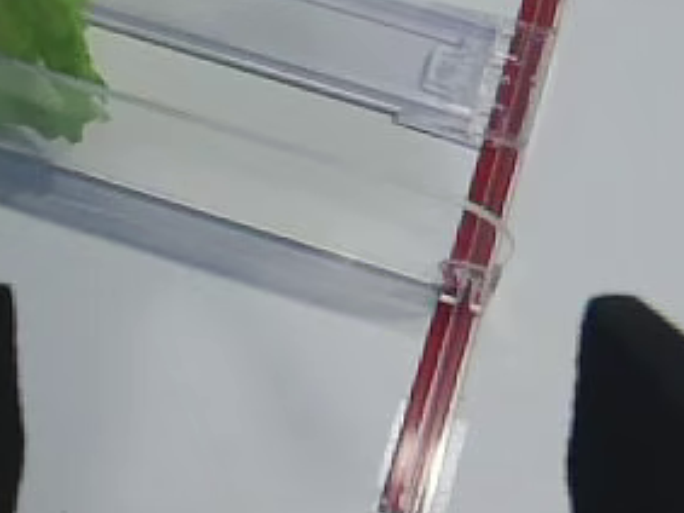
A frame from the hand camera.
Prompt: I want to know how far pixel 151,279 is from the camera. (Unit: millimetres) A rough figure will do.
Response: 304

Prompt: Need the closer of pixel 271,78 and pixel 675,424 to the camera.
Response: pixel 675,424

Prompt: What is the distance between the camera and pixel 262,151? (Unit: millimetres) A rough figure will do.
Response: 318

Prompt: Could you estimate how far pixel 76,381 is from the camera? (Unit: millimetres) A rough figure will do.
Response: 294

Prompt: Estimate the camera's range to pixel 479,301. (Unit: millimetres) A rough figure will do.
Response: 306

